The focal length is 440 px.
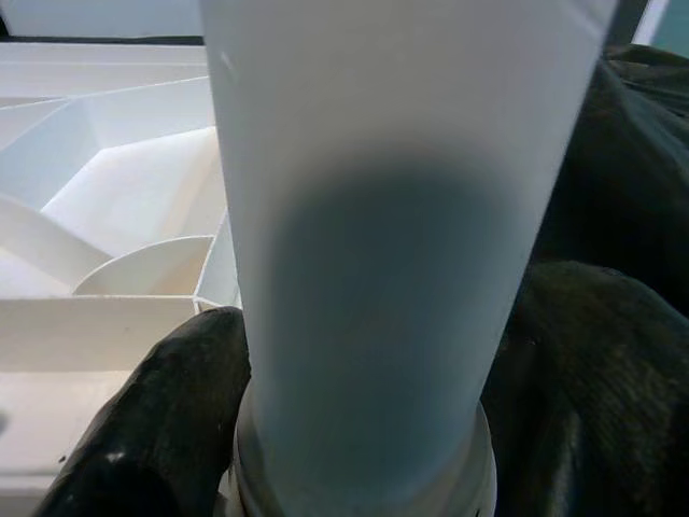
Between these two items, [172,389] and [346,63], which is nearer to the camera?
[346,63]

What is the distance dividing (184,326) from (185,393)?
0.066 feet

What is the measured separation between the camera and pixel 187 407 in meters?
0.063

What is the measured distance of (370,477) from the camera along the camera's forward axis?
6.0 cm

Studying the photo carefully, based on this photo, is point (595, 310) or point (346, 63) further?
point (595, 310)

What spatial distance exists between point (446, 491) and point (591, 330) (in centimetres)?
3.4

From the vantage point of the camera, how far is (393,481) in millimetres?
61

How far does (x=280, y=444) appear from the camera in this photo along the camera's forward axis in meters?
0.064

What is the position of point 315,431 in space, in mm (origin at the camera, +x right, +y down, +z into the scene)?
(-4, 25, 60)

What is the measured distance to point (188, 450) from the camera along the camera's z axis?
6.0 centimetres

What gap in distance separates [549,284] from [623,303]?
0.049ft

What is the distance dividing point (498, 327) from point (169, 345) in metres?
0.053

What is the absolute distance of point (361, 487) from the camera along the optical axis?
2.40 inches

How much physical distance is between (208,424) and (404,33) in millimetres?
57

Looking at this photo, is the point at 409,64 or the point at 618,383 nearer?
the point at 409,64

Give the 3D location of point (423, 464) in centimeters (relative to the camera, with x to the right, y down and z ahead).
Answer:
(1.1, 3.0, 6.1)

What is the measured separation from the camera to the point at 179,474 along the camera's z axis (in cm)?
5.8

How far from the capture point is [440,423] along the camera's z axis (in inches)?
2.33

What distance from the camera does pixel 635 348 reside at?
0.061 m

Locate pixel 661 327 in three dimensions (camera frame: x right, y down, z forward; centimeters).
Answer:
(4.5, 1.0, 6.1)

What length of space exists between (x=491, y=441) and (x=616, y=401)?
21 millimetres
